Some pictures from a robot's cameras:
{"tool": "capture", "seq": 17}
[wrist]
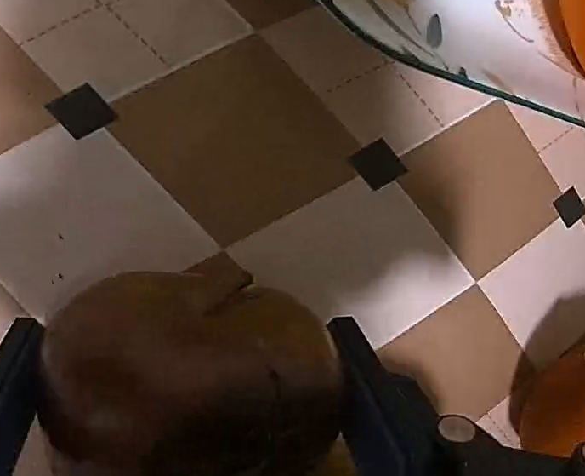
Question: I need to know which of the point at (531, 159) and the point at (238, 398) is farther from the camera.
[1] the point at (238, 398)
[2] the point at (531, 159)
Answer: 2

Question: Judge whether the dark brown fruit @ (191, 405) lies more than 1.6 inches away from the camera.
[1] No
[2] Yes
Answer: 2

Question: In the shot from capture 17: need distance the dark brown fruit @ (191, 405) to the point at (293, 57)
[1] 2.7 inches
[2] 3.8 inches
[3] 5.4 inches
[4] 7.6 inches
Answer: 2

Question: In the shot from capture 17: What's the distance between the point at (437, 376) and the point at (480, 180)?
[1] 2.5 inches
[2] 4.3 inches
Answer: 1

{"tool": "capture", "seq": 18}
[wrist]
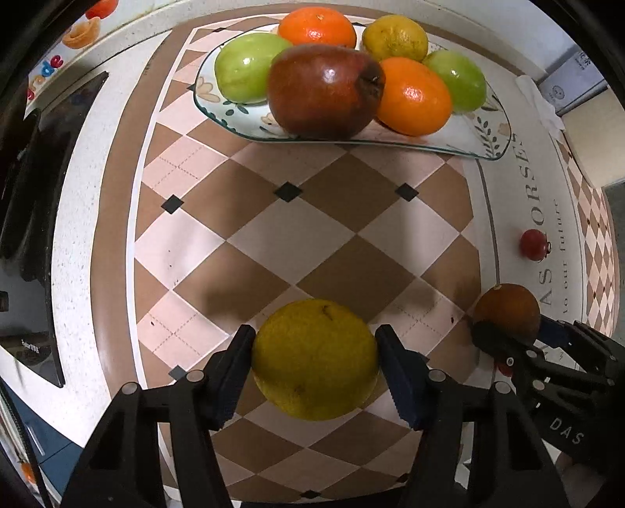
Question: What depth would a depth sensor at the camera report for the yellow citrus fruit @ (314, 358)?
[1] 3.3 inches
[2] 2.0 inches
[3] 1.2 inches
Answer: 1

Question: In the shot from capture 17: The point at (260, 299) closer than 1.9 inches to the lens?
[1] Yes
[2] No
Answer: 2

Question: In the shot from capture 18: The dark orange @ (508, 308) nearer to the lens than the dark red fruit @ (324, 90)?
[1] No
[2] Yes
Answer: 1

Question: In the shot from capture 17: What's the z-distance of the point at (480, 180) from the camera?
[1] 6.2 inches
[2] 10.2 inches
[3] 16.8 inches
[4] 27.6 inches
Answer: 1

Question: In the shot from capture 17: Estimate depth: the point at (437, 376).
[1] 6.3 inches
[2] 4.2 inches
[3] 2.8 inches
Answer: 1

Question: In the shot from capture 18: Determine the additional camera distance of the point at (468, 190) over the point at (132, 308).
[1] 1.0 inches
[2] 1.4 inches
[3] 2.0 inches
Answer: 1

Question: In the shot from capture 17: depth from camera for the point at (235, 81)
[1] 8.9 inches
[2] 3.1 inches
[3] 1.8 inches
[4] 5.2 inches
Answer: 4

